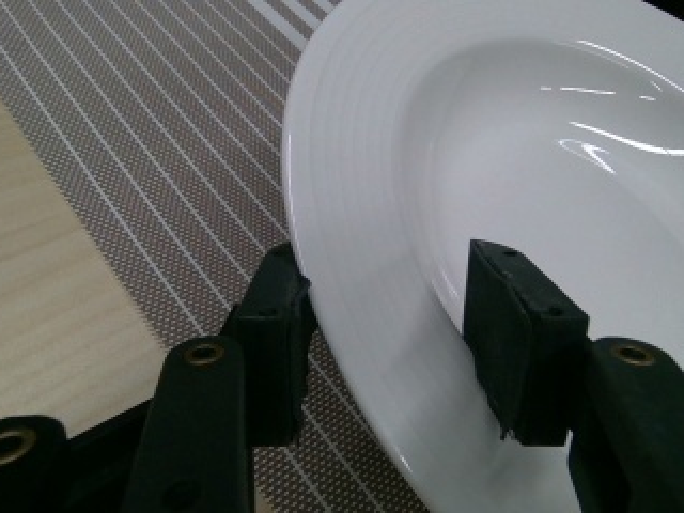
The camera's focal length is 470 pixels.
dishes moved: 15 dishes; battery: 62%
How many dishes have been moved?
15 dishes
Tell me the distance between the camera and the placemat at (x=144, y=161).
about 20.1 centimeters
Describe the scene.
A shiny white dish with a wide rim sits on a striped woven placemat, over a light wood surface. Two black gripper fingers are positioned on either side of the dish's rim. The dish looks empty in the part that is visible.
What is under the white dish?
A striped woven placemat
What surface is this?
It is a light wooden surface partly covered by a grey-brown woven mat with pale stripes.
